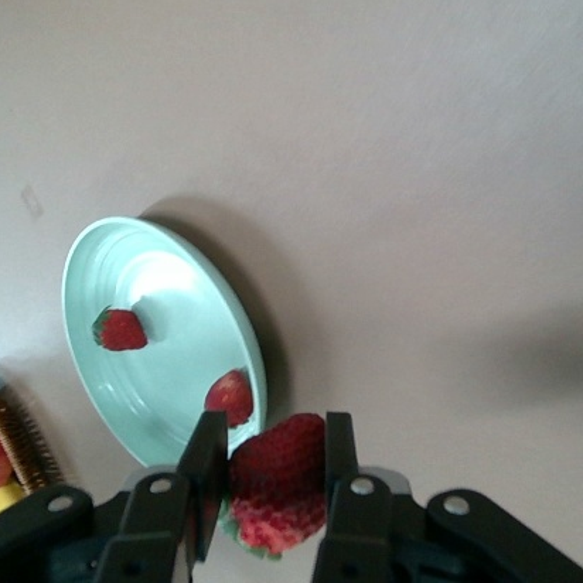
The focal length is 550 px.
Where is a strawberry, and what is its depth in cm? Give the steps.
Position in the image: (118, 328)
Opposite edges: (92, 328), (142, 328)
Apparent size = 142 - 92 = 50 px
Physical size ≈ 3.4 cm
Depth = focal length * physical size / apparent size = 550 * 3.4 / 50 = 37.4 cm
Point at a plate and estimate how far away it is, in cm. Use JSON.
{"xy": [128, 263], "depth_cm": 39.1}
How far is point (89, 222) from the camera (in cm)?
41.8
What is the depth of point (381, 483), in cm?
11.8
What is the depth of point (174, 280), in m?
0.366
